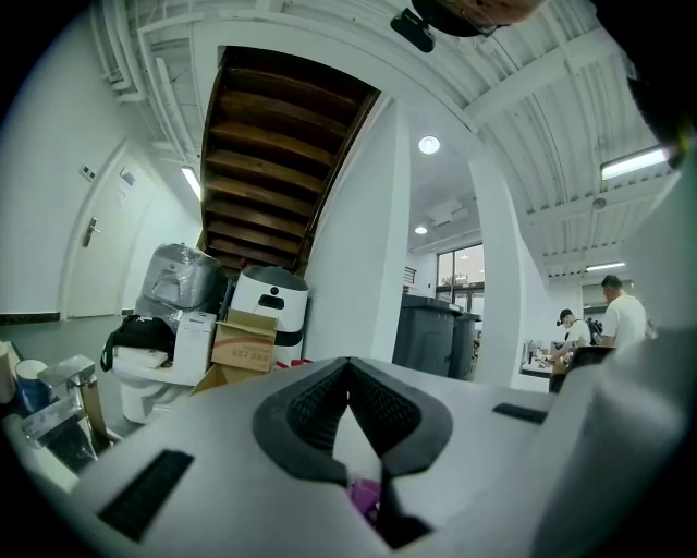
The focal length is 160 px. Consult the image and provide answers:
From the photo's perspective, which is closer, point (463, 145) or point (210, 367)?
point (210, 367)

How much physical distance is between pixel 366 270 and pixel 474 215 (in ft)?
21.685

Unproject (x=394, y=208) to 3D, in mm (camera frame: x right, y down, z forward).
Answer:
(185, -267, 609)

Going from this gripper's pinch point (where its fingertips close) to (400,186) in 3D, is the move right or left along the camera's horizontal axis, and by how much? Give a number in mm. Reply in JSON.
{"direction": "right", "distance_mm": 218}

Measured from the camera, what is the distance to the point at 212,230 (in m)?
1.590

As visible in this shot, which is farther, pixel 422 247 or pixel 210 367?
pixel 422 247

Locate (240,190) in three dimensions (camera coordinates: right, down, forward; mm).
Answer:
(-1059, -852, 1347)

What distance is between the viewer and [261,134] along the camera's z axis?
1.043m

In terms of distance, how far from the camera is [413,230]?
21.557 feet

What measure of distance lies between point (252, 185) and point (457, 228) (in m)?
6.948

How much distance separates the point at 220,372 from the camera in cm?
66.3

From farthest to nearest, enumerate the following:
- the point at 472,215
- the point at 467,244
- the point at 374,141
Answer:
the point at 467,244, the point at 472,215, the point at 374,141

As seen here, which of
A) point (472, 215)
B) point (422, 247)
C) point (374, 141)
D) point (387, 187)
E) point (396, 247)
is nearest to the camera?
point (396, 247)

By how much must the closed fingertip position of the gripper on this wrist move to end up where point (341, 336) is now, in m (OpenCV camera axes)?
(-0.037, 0.220, 0.618)

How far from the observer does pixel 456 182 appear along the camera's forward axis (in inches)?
154.31

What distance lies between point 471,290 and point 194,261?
7.539m

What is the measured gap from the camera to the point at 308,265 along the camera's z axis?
2162mm

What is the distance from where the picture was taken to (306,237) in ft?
6.031

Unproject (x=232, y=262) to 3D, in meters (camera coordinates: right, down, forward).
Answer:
(-1.524, -0.191, 1.921)

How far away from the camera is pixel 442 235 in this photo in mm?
6394

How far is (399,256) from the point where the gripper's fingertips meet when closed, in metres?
0.524

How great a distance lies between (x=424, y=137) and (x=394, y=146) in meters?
3.612

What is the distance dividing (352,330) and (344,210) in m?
0.918

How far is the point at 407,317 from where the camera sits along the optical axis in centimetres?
76.9

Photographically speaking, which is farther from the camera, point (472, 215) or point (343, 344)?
point (472, 215)

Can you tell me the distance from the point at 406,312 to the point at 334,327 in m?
0.368

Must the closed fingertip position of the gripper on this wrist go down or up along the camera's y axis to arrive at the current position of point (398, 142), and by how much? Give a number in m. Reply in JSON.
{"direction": "up", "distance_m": 0.749}
